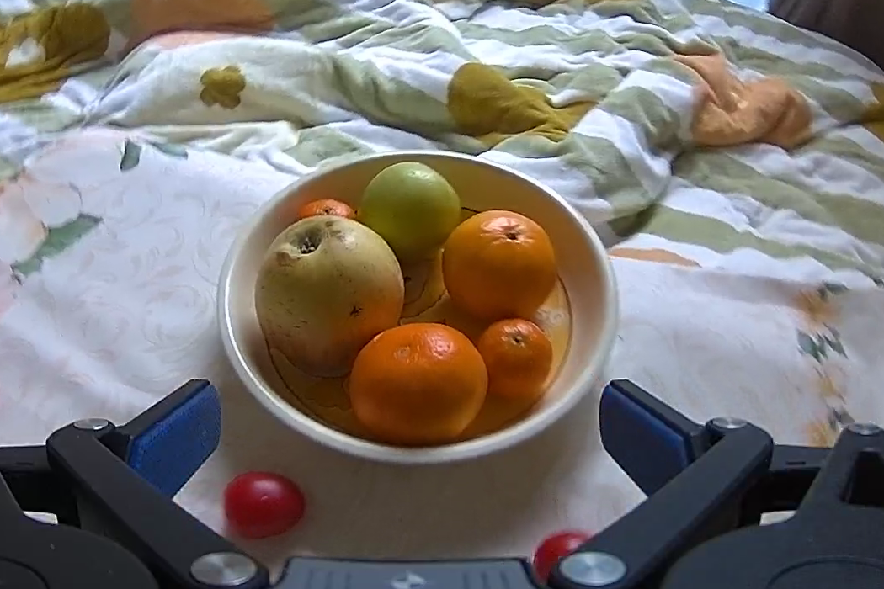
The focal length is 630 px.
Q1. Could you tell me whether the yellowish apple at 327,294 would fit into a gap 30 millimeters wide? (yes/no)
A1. No

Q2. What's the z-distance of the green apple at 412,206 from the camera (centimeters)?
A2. 31.6 centimeters

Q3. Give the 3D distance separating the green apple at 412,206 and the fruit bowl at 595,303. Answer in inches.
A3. 4.1 inches

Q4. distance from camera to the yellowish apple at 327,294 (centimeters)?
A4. 26.5 centimeters

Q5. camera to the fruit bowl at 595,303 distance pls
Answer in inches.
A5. 11.7 inches

